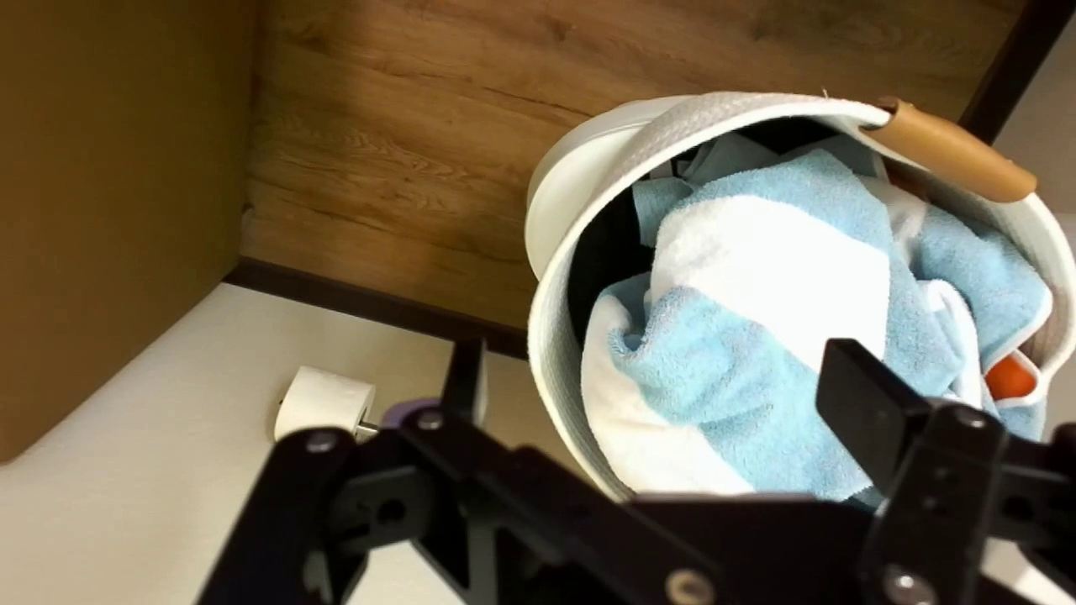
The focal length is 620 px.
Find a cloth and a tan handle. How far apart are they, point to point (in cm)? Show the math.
Cloth: at (769, 260), depth ≈ 42.9 cm
Tan handle: at (953, 150), depth ≈ 40.9 cm
Offset across the image ≈ 13.5 cm
Depth offset = 42.9 - 40.9 = 2.0 cm
Total distance = sqrt(offset across the image^2 + depth offset^2) = sqrt(13.5^2 + 2.0^2) = 13.6 cm
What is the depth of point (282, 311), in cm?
121.6
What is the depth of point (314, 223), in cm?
131.2
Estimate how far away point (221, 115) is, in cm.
103.6
